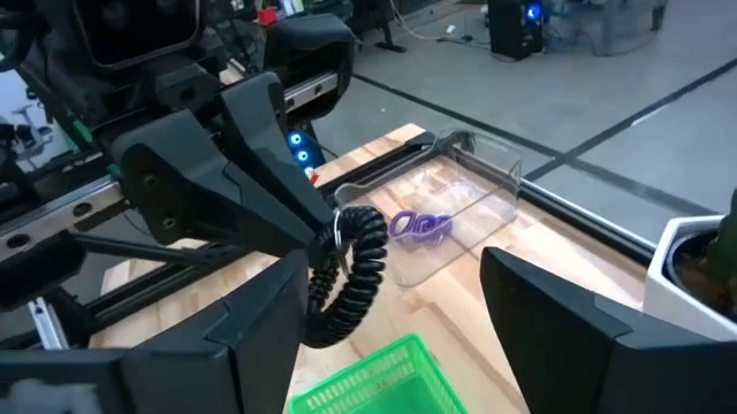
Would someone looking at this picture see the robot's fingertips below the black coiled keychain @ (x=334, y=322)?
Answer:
no
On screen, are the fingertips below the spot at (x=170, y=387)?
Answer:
no
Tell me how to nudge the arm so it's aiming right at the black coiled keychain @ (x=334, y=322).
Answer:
21 mm to the left, then 25 mm down
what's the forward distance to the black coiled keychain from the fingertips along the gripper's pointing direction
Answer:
7 mm
